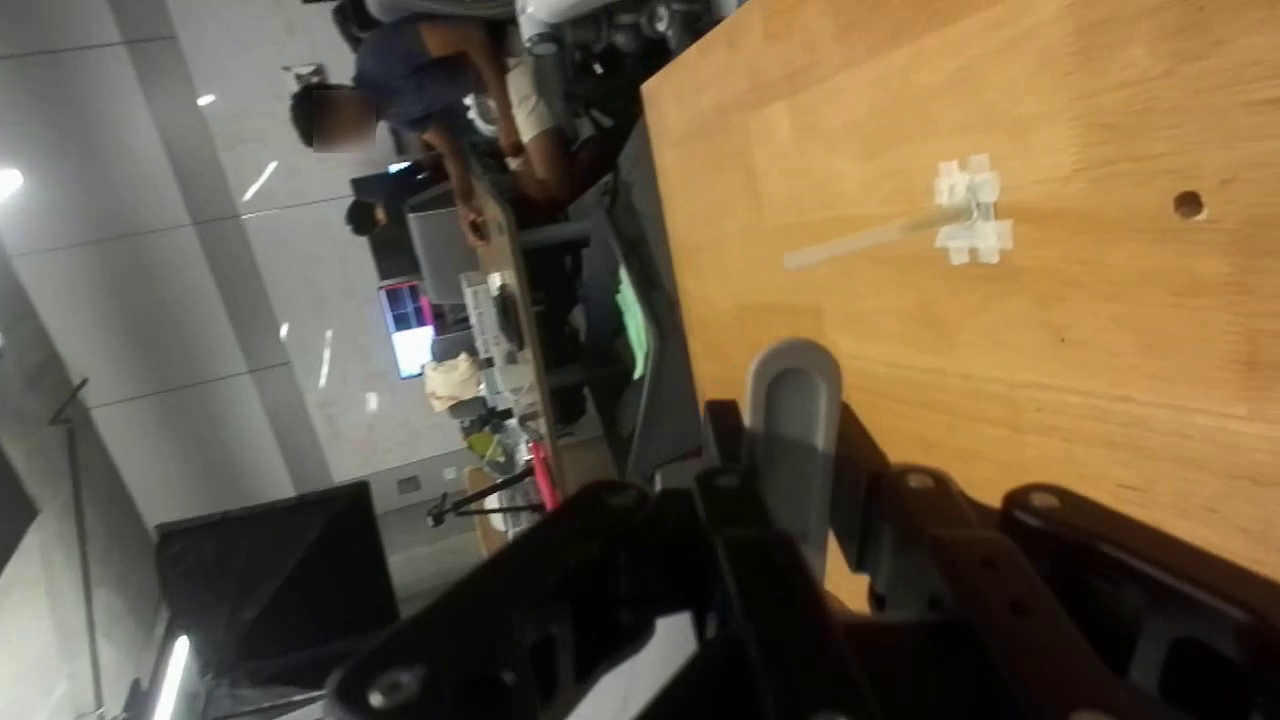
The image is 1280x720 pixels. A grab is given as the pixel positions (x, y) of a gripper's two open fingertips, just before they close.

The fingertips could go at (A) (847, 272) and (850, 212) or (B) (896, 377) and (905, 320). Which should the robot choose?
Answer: A

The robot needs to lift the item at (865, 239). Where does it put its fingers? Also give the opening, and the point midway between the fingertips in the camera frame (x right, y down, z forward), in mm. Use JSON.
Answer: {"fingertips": [[845, 272], [846, 211]], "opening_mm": 27, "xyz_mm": [86, -52, 312]}

